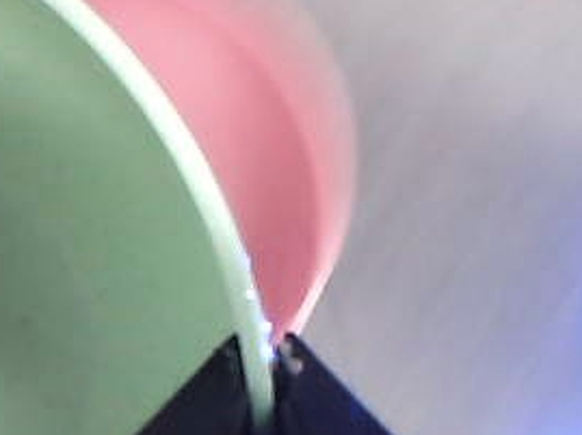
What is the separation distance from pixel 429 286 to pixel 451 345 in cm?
2.3

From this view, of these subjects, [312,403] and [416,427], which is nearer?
[312,403]

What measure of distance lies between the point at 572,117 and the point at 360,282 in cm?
10.1

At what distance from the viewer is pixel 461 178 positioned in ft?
1.22

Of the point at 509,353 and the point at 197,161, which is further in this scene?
the point at 509,353

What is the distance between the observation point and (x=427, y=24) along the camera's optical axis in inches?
14.73

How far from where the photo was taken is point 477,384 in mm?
366

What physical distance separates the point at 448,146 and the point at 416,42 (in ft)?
0.14

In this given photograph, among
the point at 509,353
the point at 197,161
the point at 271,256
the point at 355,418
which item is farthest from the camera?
the point at 509,353

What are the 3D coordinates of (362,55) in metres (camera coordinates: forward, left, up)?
(0.374, -0.027, 0.062)

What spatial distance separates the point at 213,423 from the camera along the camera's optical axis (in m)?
0.10

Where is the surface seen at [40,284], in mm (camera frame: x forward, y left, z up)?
(157, 40, -11)

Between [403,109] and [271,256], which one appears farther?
[403,109]

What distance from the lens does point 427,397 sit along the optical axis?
36.6 centimetres

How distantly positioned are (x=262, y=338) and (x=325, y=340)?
25.3 cm

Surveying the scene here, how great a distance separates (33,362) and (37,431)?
0.01 m

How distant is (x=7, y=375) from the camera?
161mm

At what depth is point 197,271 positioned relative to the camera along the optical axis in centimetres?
14.0

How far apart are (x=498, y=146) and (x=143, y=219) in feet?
0.82

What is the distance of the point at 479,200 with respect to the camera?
0.37 metres

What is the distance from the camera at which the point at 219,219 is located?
4.79 inches

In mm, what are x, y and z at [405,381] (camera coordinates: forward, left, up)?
(367, -42, -61)

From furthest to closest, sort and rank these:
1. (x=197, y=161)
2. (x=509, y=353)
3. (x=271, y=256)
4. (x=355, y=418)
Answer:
1. (x=509, y=353)
2. (x=271, y=256)
3. (x=197, y=161)
4. (x=355, y=418)
